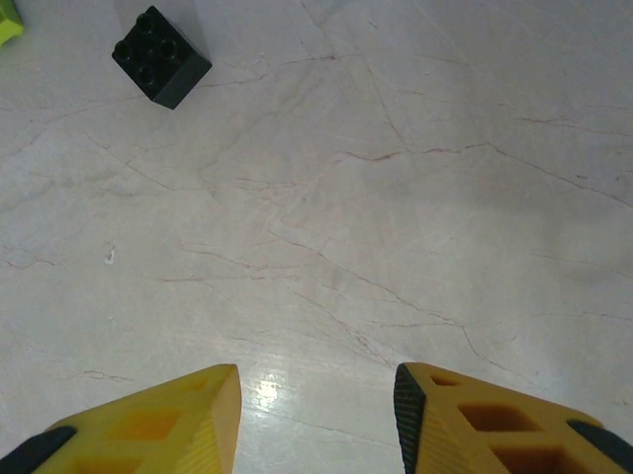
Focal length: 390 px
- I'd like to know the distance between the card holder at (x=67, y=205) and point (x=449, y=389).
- I can't see the card holder here.
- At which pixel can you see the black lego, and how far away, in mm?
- (x=161, y=55), 176mm
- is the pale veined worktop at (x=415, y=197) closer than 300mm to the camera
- yes
